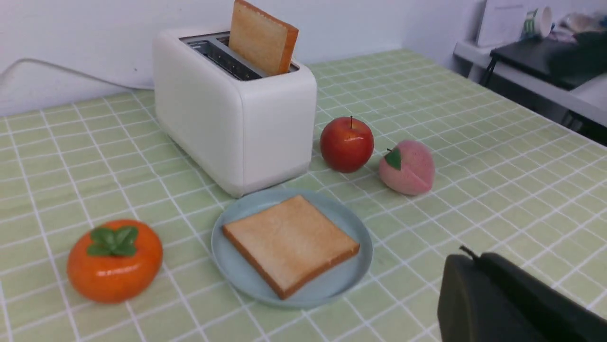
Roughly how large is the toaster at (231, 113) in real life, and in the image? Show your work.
Physical size ~ 17.5 cm
Edges: (227, 192), (235, 53)
Size in pixels = sqrt((235 - 227)**2 + (192 - 53)**2) = 139 px
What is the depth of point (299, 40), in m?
0.940
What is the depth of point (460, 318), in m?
0.099
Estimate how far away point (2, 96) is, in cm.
65.5
